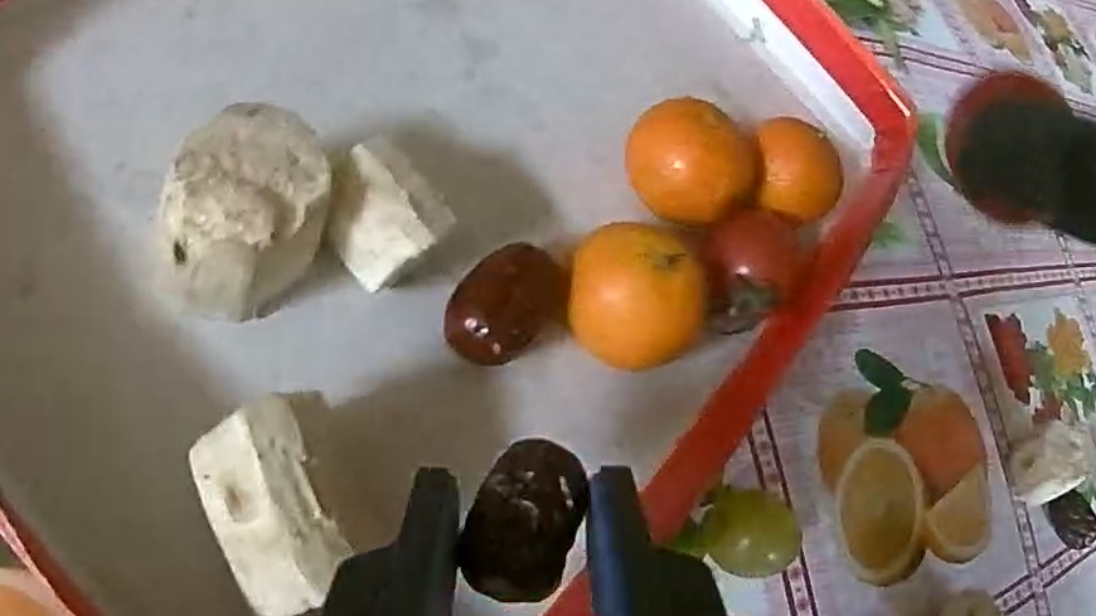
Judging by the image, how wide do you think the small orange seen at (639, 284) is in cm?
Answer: roughly 3.3cm
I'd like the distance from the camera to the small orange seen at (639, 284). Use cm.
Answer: roughly 17.2cm
